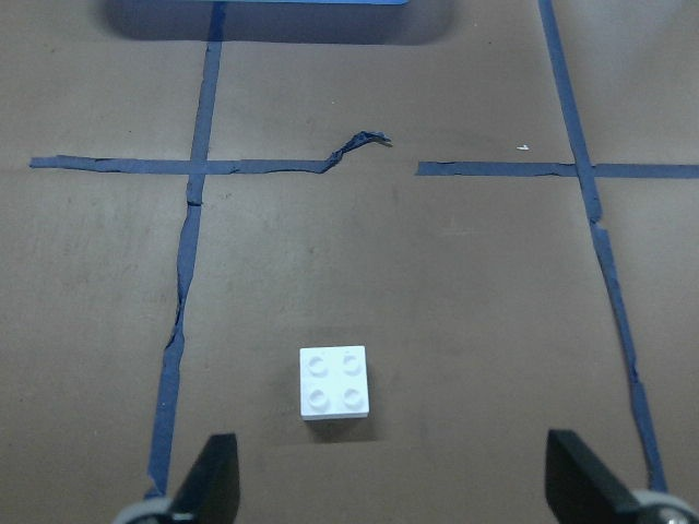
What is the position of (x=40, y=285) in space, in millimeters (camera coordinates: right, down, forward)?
(-173, 15, 276)

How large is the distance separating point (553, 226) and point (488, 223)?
3.9cm

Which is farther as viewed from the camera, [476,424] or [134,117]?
[134,117]

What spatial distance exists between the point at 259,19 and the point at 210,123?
96mm

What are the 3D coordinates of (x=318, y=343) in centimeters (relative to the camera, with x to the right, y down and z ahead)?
(-2.0, 4.5, 26.8)

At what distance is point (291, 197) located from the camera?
303mm

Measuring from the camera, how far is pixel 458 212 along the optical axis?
0.302 m

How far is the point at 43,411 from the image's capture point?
0.250 meters

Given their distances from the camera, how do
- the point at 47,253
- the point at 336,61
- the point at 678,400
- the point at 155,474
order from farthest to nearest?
the point at 336,61 > the point at 47,253 > the point at 678,400 > the point at 155,474

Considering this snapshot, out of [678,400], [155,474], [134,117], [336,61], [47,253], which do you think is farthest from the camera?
[336,61]

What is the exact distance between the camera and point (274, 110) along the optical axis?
328 millimetres

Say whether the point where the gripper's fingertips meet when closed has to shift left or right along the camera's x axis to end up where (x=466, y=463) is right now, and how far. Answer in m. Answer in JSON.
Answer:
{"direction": "right", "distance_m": 0.043}

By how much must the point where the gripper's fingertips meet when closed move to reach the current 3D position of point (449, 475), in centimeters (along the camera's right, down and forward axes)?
(3.4, 4.5, 8.4)

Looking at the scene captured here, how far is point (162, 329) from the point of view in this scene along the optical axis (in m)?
0.268

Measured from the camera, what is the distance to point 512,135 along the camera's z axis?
0.326m

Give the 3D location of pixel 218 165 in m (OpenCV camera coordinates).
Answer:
(-0.084, -0.057, 0.311)

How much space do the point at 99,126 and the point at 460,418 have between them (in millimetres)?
279

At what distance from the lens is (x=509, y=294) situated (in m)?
0.282

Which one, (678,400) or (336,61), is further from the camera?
(336,61)

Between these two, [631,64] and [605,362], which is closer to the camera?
[605,362]

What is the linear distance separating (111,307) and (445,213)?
195mm

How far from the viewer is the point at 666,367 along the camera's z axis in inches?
10.55

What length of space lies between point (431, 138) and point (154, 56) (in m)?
0.197

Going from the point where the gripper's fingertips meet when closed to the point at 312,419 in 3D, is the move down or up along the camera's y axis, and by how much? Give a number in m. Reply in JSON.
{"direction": "down", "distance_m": 0.020}

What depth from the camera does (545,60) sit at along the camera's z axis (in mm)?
353

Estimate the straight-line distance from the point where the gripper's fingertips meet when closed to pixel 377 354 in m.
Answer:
0.107

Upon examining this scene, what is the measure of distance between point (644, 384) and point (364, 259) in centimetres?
16.3
